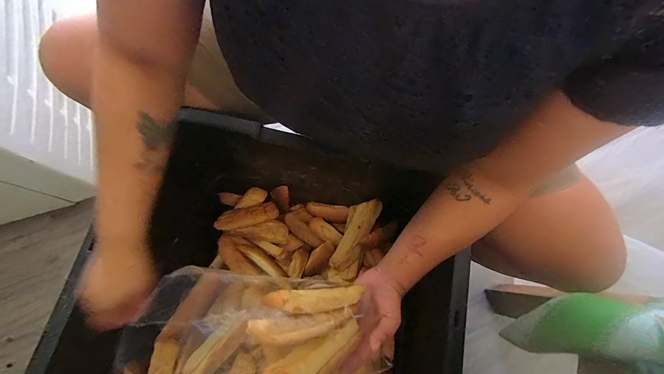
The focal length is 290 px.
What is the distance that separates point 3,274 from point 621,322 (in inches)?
43.99

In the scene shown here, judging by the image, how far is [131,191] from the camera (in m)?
0.304

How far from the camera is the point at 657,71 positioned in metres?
0.159

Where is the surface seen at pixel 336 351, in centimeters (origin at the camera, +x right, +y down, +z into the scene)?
(0.5, 19.0, 33.5)

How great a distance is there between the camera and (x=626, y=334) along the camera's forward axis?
10.87 inches

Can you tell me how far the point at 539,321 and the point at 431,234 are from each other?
0.166 m

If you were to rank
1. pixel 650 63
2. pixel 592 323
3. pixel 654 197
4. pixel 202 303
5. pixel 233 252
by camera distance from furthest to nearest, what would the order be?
1. pixel 654 197
2. pixel 233 252
3. pixel 202 303
4. pixel 592 323
5. pixel 650 63

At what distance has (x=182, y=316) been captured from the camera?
0.498 metres

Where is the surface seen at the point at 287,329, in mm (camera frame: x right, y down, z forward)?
(-47, 152, 310)

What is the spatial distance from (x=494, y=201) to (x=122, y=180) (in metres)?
0.391

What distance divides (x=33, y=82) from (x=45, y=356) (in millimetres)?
524

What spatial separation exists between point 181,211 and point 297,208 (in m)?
0.234

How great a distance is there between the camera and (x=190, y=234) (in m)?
0.589

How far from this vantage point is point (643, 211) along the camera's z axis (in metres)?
0.826

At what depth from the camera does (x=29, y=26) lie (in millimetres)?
594

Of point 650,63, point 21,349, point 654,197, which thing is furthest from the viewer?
point 654,197

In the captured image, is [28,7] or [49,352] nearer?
[49,352]

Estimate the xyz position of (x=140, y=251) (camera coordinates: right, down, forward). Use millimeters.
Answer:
(-213, 71, 323)

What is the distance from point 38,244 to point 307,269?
2.167 ft

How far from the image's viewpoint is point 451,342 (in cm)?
35.7

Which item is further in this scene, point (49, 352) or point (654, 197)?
point (654, 197)

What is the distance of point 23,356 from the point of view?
646 millimetres

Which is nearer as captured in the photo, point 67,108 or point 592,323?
point 592,323
